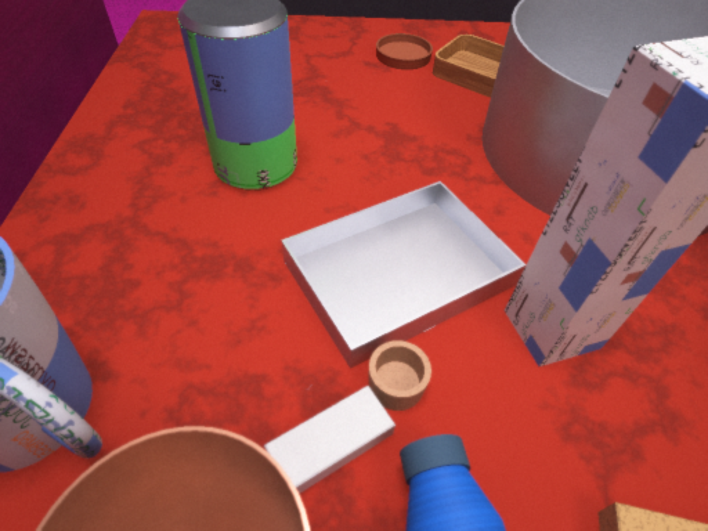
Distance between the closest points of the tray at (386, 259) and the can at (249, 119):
69 mm
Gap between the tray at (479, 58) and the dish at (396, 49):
10 mm
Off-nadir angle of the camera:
40 deg
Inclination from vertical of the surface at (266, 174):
0 deg
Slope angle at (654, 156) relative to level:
90 deg
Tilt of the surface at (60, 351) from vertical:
4 deg
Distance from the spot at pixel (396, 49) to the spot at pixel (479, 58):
89 mm
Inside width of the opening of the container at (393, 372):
26 mm
